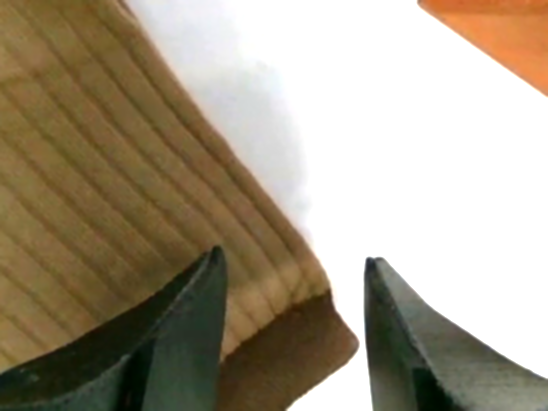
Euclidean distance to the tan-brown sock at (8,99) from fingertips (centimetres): 7
